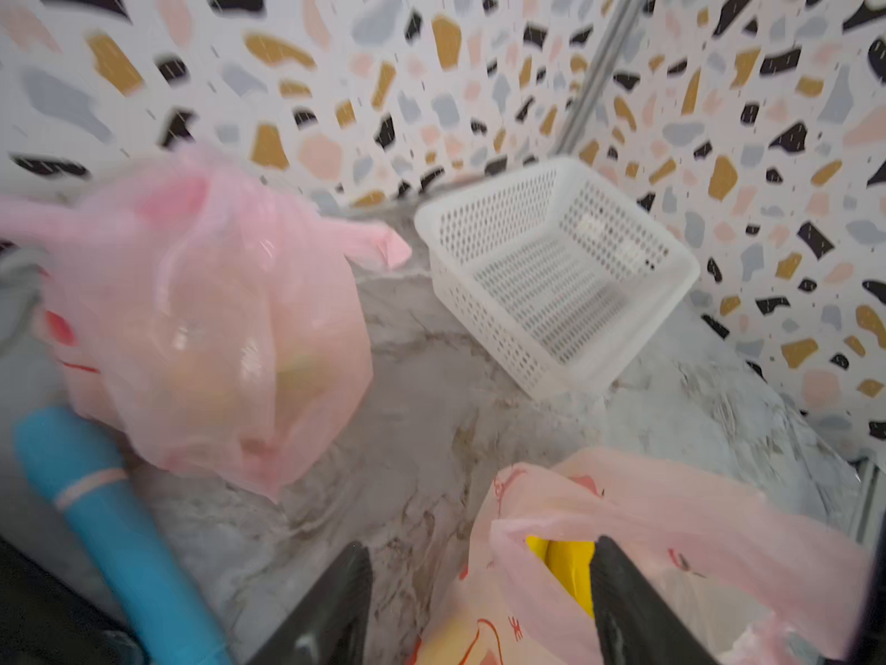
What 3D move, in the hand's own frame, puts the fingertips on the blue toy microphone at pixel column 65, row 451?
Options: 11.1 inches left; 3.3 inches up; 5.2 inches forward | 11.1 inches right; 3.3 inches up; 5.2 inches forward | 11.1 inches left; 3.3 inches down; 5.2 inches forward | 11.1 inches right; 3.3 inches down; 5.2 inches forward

11.1 inches left; 3.3 inches down; 5.2 inches forward

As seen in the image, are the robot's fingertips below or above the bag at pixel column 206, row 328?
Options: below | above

below

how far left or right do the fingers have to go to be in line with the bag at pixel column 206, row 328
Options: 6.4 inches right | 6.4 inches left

6.4 inches left

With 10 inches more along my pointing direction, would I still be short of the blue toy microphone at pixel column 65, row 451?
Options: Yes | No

No

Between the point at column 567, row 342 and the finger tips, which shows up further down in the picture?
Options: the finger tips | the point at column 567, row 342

the finger tips

